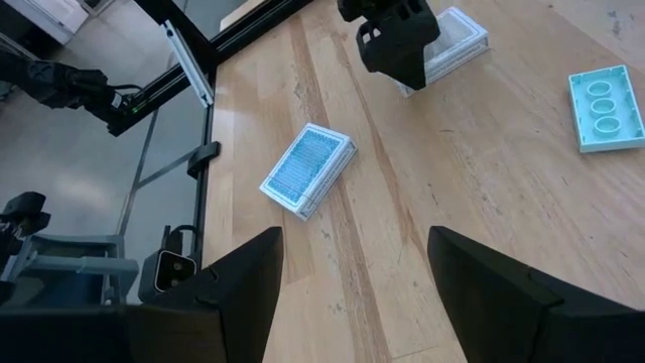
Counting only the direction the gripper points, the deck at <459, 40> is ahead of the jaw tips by 24.2 centimeters.
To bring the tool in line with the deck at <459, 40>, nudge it right.
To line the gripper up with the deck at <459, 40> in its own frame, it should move 11.8 centimeters to the right and 7.5 centimeters up.
